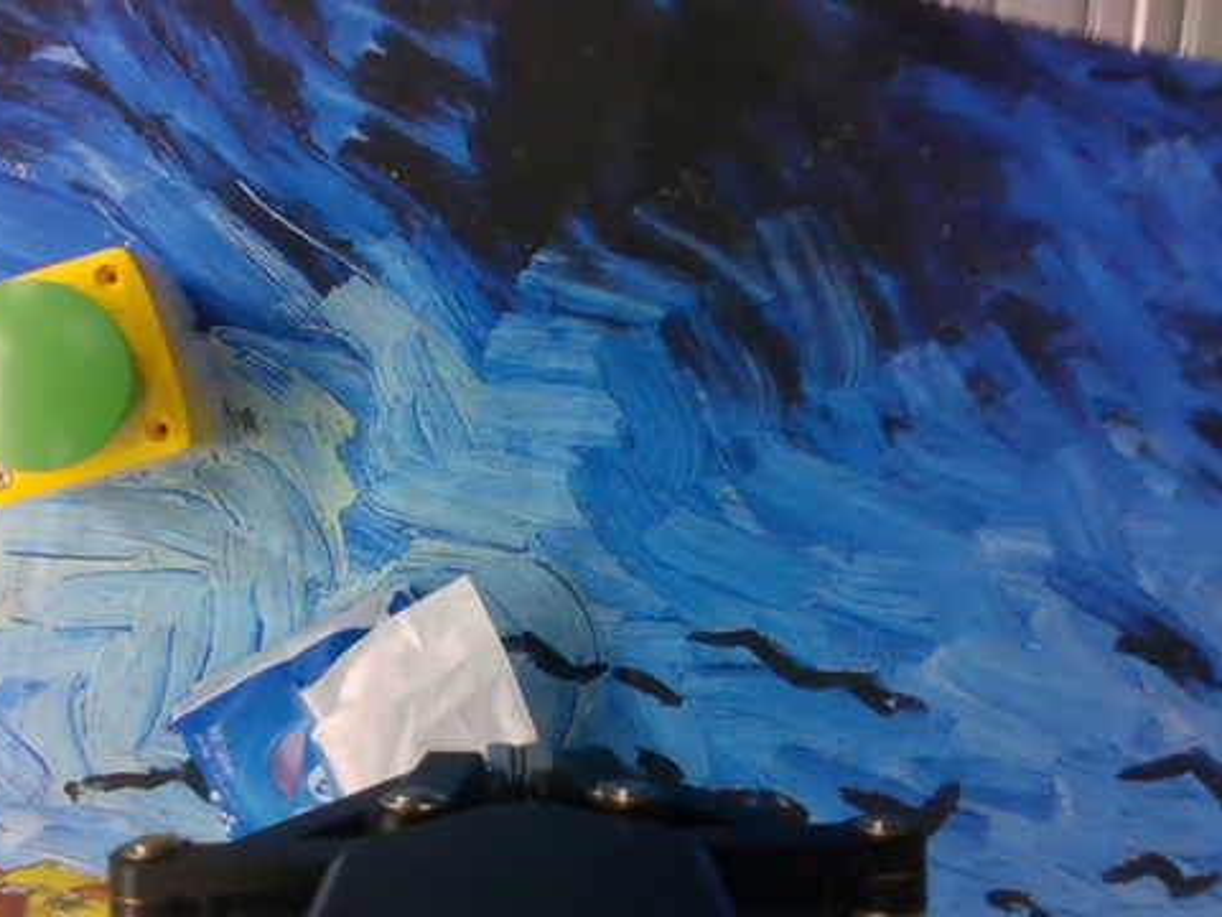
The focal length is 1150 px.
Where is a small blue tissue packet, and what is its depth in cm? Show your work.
Pixel: (383, 686)
Endpoints: (191, 753), (503, 653)
Size in pixels = √((503 − 191)² + (753 − 653)²) = 328 px
Actual size ≈ 11.2 cm
Depth = focal length × actual size / size in pixels = 1150 × 11.2 / 328 = 39.3 cm
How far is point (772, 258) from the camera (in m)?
0.445
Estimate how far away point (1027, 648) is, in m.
0.452
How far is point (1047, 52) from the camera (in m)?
0.451
